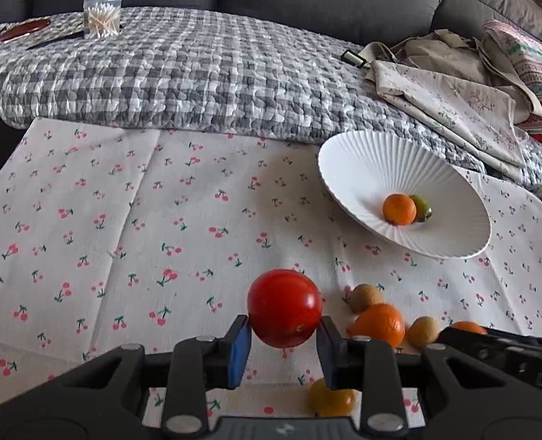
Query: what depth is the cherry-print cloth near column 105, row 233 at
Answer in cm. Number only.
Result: 28.3
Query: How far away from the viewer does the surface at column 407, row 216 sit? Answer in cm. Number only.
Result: 34.0
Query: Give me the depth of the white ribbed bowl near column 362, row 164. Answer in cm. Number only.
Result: 40.6
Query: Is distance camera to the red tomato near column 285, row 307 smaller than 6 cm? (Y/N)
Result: N
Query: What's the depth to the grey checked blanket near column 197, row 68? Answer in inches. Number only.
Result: 16.6
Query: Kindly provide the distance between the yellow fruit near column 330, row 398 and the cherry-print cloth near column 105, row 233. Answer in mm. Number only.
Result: 231
